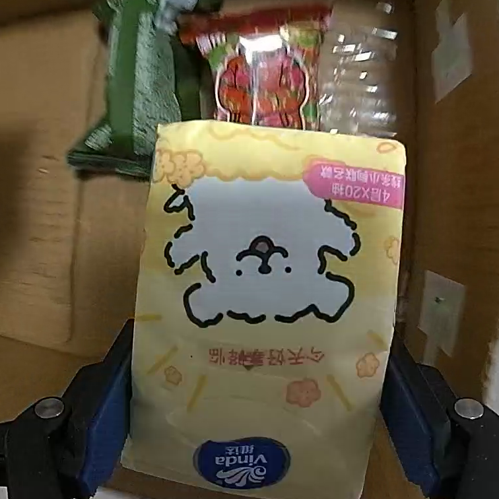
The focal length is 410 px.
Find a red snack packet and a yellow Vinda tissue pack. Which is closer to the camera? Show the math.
Red snack packet: pixel (261, 71), depth ≈ 19.3 cm
Yellow Vinda tissue pack: pixel (271, 289), depth ≈ 9.3 cm
Comparison: 9.3 < 19.3
Closer: yellow Vinda tissue pack
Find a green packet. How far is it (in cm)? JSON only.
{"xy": [141, 78], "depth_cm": 19.4}
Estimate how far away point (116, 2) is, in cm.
18.9
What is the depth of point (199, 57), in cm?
20.2
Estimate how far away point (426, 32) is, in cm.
19.3
